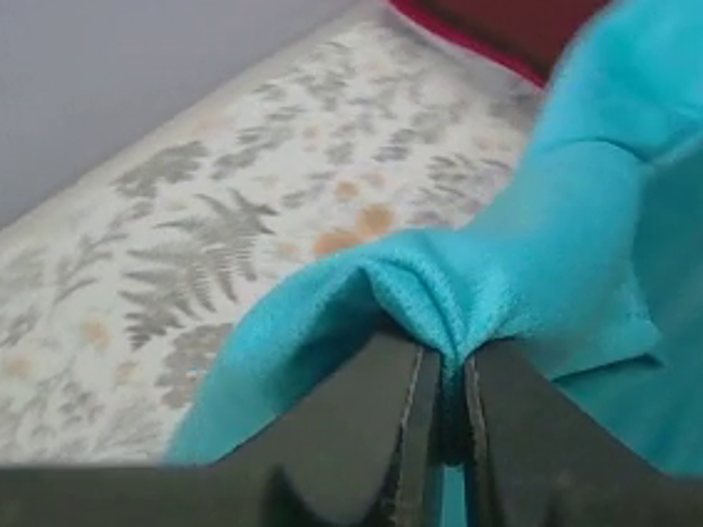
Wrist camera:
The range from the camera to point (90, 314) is 30.2 inches.
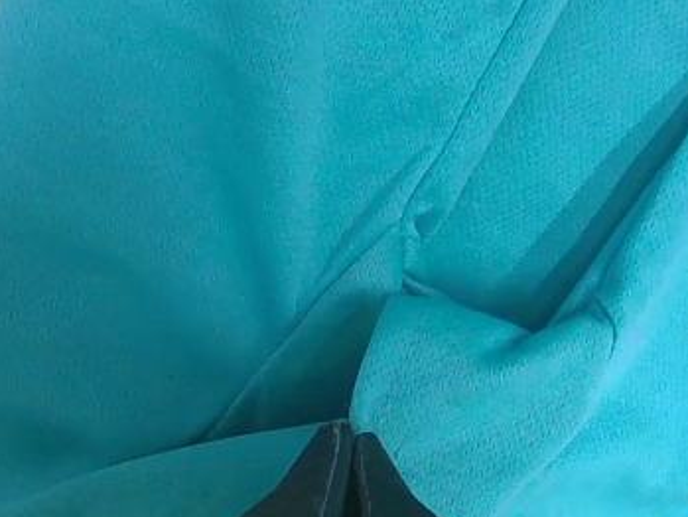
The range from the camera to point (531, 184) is 7.0 inches.
